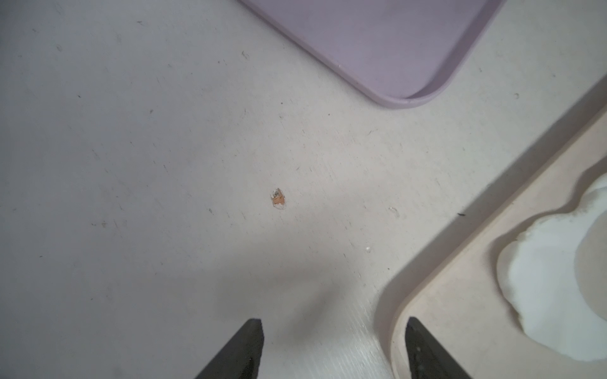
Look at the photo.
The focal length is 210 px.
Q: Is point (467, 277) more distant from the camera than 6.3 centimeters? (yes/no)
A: yes
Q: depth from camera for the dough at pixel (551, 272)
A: around 12.9 centimeters
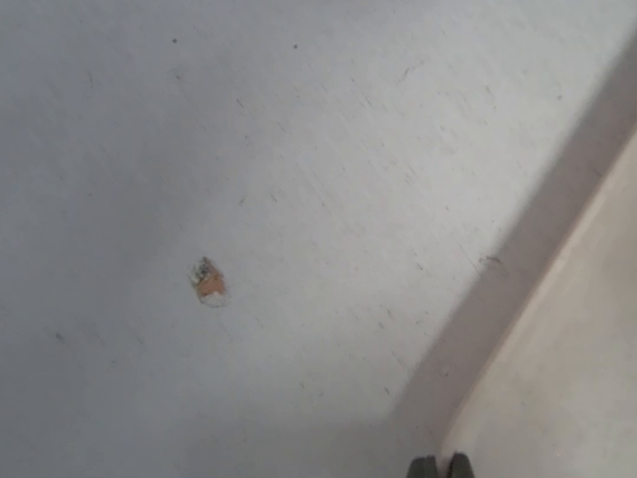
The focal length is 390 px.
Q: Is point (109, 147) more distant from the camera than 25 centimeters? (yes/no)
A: no
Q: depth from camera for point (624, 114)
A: around 8.1 centimeters
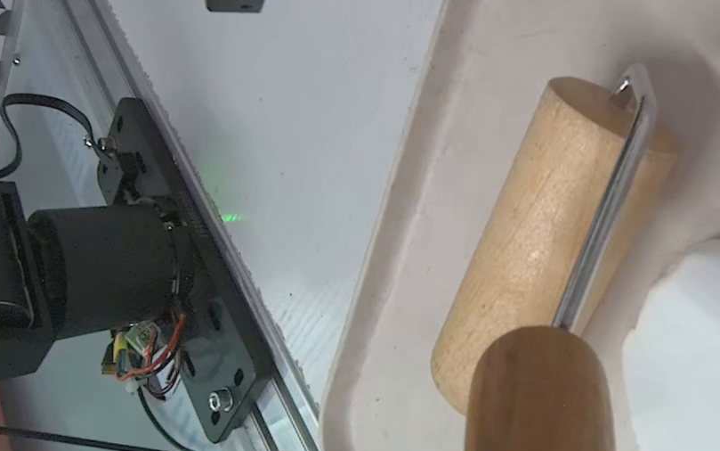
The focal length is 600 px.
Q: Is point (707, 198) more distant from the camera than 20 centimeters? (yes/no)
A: no
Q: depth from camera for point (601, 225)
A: around 12.3 centimeters
